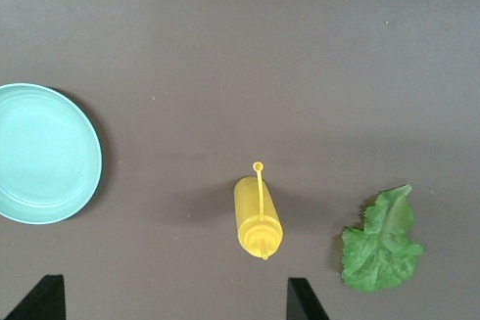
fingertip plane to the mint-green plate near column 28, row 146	37.3 cm
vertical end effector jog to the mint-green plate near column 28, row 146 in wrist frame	2.0 cm up
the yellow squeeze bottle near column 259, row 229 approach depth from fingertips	22.1 cm
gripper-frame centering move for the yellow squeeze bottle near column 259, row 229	6.9 cm right and 5.0 cm down
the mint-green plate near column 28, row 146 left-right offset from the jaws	23.2 cm left
